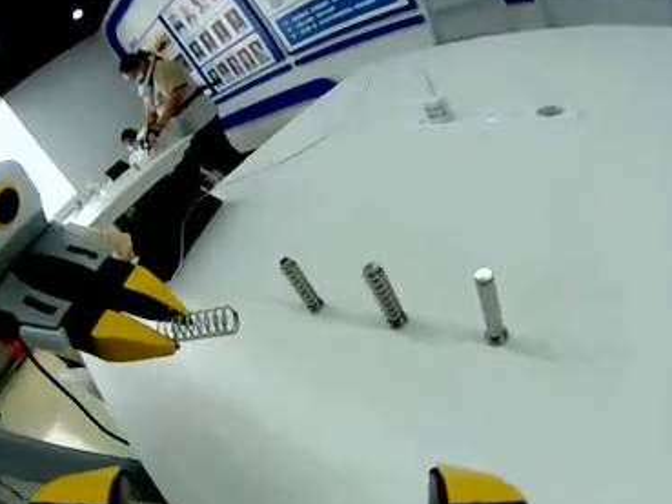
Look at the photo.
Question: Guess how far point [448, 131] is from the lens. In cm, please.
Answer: 51.6 cm

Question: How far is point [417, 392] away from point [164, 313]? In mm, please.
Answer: 168 mm

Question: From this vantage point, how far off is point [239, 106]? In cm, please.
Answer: 349.0 cm

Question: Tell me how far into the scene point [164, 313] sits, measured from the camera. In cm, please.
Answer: 20.8 cm

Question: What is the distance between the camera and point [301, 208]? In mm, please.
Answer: 535 mm

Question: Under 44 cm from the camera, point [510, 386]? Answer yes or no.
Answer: yes

